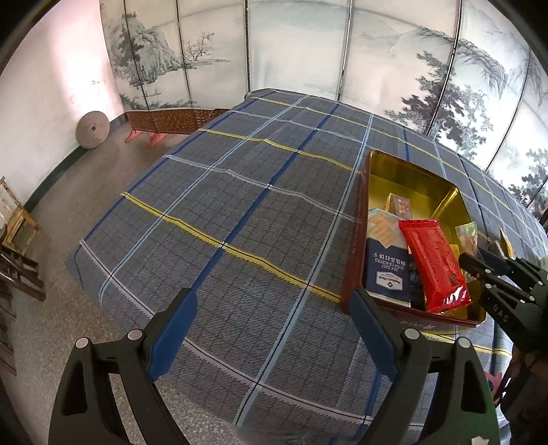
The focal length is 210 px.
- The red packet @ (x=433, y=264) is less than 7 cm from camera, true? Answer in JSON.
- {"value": false}
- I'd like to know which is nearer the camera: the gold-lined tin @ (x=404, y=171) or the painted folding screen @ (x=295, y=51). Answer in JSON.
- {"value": "gold-lined tin"}
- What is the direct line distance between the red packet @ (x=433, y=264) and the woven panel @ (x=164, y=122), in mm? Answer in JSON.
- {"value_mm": 1889}
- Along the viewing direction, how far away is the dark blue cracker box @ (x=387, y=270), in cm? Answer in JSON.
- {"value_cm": 17.5}
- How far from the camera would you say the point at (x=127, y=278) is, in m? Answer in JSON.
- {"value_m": 0.201}
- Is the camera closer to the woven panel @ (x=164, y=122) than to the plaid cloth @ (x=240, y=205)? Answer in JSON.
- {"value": false}
